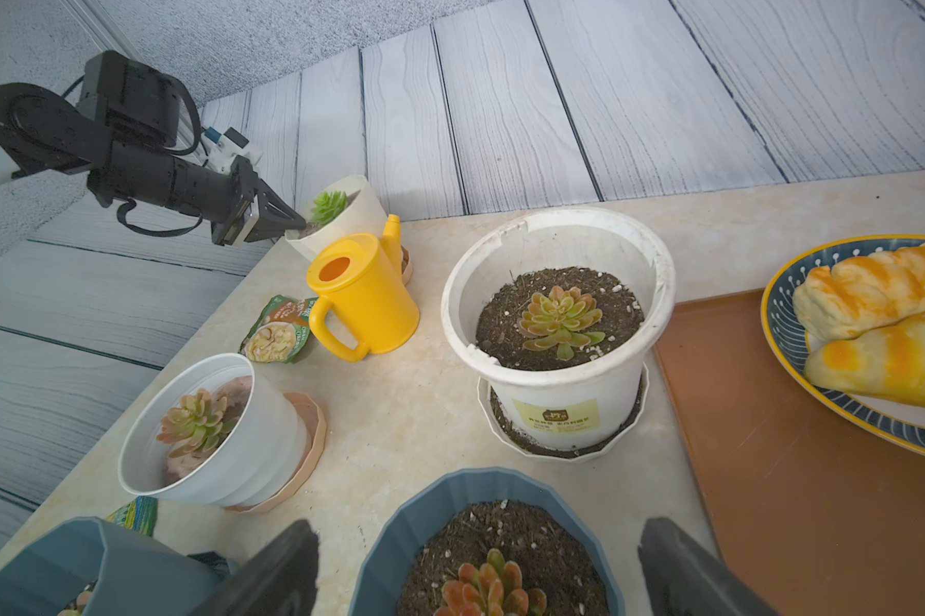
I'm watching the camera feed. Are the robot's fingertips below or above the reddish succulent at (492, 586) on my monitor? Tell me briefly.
The robot's fingertips appear above the reddish succulent at (492, 586) in the image.

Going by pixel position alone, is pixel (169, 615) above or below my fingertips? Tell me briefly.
Pixel (169, 615) appears below the fingertips in the 2D image.

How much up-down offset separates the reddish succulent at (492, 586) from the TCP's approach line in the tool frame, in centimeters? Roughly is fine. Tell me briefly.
Roughly 10 cm down.

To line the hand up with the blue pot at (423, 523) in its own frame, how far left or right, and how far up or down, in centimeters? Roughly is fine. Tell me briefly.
Go 4 cm to the left and 11 cm down.

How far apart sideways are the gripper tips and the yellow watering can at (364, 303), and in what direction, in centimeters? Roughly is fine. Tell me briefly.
Probably 14 cm to the left.

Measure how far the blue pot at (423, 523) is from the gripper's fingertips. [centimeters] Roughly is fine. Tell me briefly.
Approximately 14 cm.

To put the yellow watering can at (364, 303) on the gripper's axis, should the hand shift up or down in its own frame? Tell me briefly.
Go down.

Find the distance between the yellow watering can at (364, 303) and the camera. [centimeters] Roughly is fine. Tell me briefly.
39 cm.

